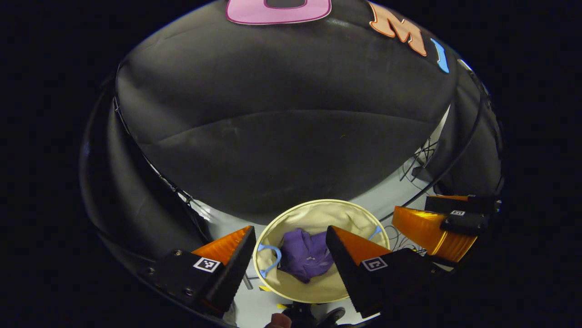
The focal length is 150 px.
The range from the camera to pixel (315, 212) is 433 mm.
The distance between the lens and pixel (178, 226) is 400 mm.
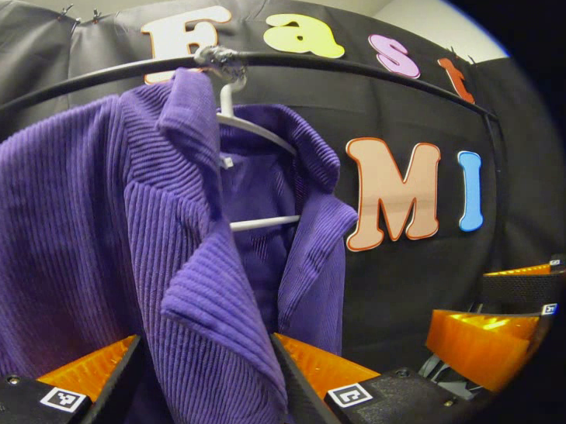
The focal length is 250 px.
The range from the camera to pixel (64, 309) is 77 mm.
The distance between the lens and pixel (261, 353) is 86 mm.
